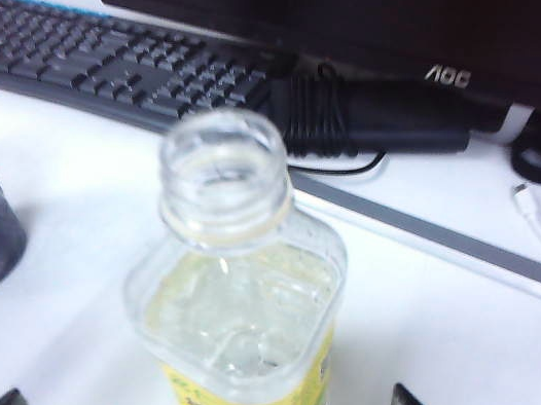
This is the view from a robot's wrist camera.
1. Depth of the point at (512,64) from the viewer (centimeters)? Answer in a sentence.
Measured from the camera, the point at (512,64) is 24.9 centimetres away.
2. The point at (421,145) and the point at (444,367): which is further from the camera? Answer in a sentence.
When the point at (421,145) and the point at (444,367) are compared by camera distance, the farther is the point at (421,145).
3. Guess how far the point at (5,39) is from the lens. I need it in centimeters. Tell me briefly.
The point at (5,39) is at a depth of 46.2 centimetres.
